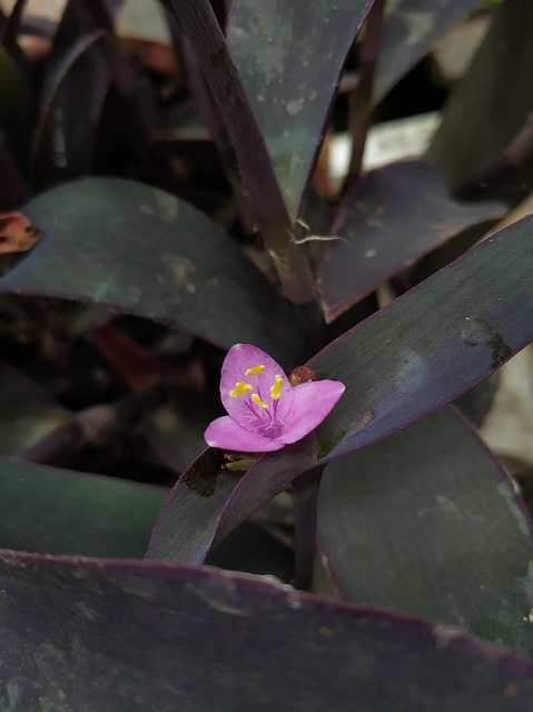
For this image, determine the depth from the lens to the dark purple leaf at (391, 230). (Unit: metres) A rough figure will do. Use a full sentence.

From the lens, the dark purple leaf at (391, 230) is about 0.27 meters away.

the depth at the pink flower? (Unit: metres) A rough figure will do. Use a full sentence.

Judging by eye, the pink flower is 0.21 meters from the camera.

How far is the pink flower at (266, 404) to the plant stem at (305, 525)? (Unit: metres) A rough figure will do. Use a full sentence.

Measured point to point, the pink flower at (266, 404) and the plant stem at (305, 525) are 0.03 meters apart.

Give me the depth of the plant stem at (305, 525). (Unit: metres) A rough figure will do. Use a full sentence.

Judging by eye, the plant stem at (305, 525) is 0.22 meters from the camera.

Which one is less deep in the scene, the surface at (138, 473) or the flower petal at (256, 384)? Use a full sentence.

Between the surface at (138, 473) and the flower petal at (256, 384), the lens is nearest to the flower petal at (256, 384).

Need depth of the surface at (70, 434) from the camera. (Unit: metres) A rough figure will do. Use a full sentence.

The distance between the lens and the surface at (70, 434) is 0.29 meters.

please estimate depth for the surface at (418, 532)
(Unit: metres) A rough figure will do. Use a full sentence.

Measured from the camera, the surface at (418, 532) is 0.24 meters away.

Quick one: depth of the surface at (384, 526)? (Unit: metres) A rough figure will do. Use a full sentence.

Relative to the camera, the surface at (384, 526) sits at a depth of 0.24 meters.

